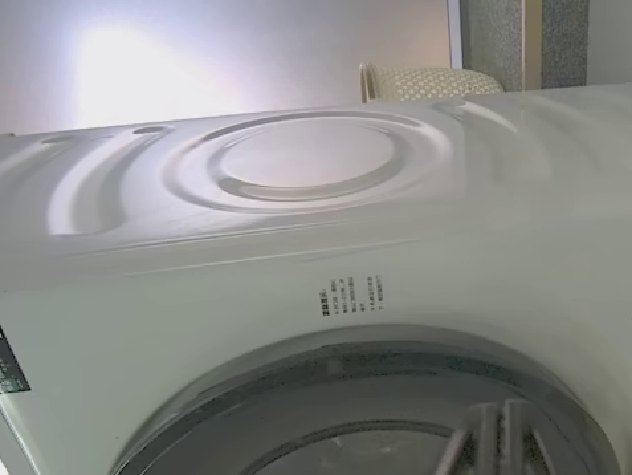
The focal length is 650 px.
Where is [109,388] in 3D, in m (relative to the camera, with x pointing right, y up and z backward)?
(-0.150, -0.114, -0.530)

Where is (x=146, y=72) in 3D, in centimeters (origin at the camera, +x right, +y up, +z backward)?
(-29.8, 29.5, -137.5)

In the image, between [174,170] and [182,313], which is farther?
[174,170]

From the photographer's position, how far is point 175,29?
4.438ft

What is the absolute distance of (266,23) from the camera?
135.5cm

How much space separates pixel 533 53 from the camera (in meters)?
1.101

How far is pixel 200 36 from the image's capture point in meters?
1.358

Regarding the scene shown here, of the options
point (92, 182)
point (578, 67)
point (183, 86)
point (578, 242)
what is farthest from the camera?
point (183, 86)

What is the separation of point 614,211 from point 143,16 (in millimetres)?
1059

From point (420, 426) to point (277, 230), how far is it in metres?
0.199

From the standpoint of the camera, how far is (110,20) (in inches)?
52.93

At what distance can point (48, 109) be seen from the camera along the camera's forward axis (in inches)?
54.72

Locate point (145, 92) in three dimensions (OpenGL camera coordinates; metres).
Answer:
(-0.304, 0.261, -1.386)

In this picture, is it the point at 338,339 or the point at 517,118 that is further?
the point at 517,118

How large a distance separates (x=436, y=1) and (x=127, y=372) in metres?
1.066

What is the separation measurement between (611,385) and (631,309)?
0.080 metres

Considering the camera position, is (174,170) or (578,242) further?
(174,170)

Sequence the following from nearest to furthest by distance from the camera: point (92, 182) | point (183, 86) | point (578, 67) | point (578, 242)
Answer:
point (578, 242)
point (92, 182)
point (578, 67)
point (183, 86)

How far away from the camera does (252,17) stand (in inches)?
53.15

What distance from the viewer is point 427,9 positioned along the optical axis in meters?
1.355

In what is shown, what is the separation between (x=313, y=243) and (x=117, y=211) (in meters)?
0.178

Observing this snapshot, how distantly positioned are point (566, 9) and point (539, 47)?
0.234ft

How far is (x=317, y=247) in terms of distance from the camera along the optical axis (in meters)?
0.500
